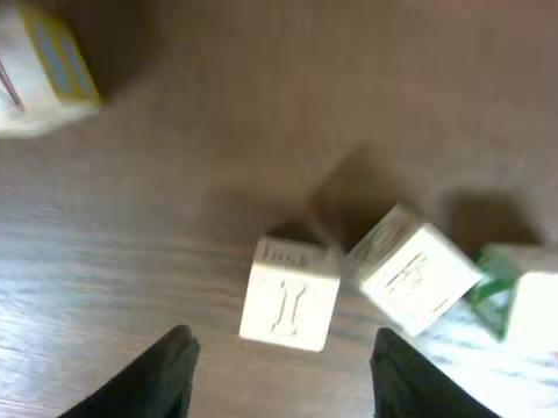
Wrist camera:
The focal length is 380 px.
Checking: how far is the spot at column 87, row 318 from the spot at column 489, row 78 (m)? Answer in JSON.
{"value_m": 0.193}
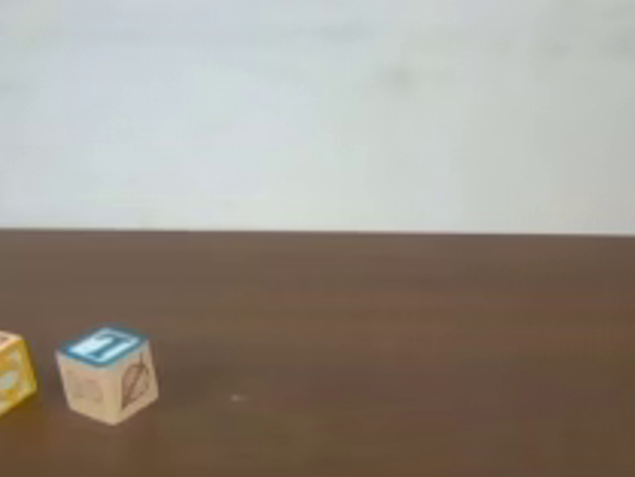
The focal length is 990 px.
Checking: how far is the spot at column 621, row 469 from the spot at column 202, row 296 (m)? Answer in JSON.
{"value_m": 0.271}
